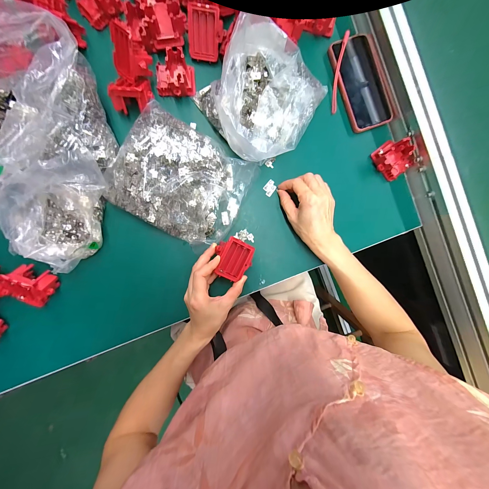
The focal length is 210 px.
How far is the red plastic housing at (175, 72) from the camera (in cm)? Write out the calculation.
Edge pixels: (175, 46), (175, 97)
True size ≈ 8.6 cm
Size in pixels = 97 − 46 = 51 px
Distance = focal length × true size ÷ size in pixels = 210 × 8.6 ÷ 51 = 35.4 cm
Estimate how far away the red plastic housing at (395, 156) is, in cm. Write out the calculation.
Edge pixels: (376, 170), (413, 143)
True size ≈ 8.5 cm
Size in pixels = √((413 − 376)² + (170 − 143)²) = 46 px
Distance = focal length × true size ÷ size in pixels = 210 × 8.5 ÷ 46 = 38.8 cm
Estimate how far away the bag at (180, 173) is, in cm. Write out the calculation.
Edge pixels: (121, 145), (237, 213)
True size ≈ 22.6 cm
Size in pixels = √((237 − 121)² + (213 − 145)²) = 134 px
Distance = focal length × true size ÷ size in pixels = 210 × 22.6 ÷ 134 = 35.4 cm
